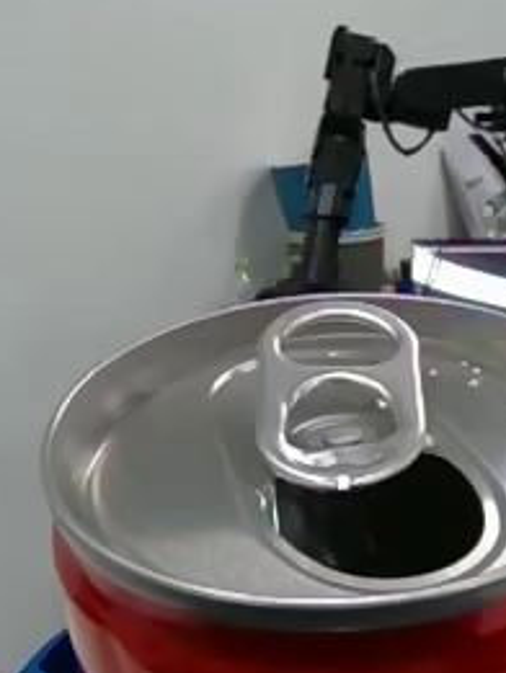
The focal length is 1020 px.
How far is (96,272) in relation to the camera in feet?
5.663

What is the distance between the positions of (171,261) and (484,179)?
3.410 feet

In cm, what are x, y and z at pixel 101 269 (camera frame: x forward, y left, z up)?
(173.5, 25.1, 11.5)

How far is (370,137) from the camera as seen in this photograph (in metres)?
2.281

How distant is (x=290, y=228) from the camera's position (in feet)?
6.662

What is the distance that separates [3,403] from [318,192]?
3.077 feet

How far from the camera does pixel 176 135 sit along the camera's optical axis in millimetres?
1828

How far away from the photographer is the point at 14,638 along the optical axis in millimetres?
1691

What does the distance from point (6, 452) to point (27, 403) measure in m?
0.082

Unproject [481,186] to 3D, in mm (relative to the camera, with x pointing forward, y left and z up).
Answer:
(2532, -581, 382)

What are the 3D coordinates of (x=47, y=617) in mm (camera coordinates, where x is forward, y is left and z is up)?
(1735, 335, -463)

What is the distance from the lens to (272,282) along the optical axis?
206.0 centimetres

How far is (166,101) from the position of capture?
5.898ft

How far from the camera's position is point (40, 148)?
1.614 m

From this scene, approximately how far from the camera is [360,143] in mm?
831
